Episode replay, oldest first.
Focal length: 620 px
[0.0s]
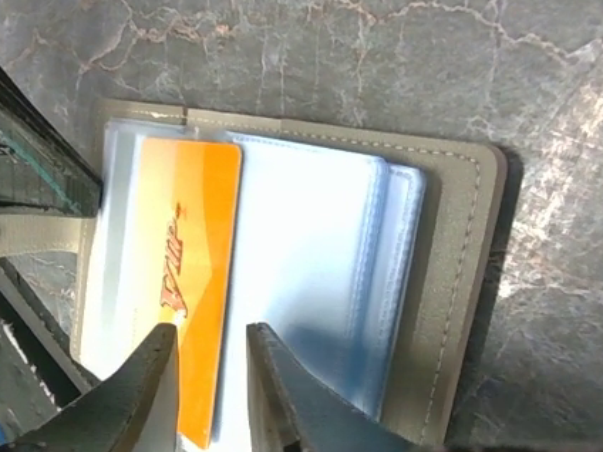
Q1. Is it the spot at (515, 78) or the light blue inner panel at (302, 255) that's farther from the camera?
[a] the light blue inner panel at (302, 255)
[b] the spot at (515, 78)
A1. [a] the light blue inner panel at (302, 255)

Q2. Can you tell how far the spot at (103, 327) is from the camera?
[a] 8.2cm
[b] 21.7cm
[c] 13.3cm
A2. [b] 21.7cm

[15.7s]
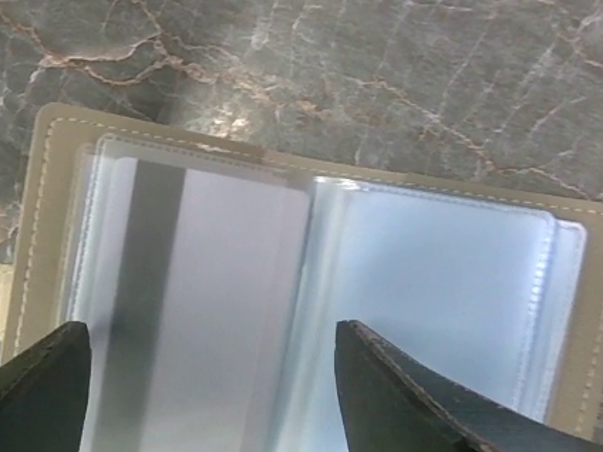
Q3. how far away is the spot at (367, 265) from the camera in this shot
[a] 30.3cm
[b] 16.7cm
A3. [b] 16.7cm

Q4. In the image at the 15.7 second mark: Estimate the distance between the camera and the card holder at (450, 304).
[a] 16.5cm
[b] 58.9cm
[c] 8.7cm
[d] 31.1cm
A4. [a] 16.5cm

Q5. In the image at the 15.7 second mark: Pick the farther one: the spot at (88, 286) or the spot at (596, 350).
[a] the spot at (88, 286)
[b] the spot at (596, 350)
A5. [b] the spot at (596, 350)

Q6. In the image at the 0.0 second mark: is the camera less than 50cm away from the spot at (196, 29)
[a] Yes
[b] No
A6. [a] Yes

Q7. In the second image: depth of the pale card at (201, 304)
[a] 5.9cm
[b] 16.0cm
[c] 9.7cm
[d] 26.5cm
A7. [b] 16.0cm

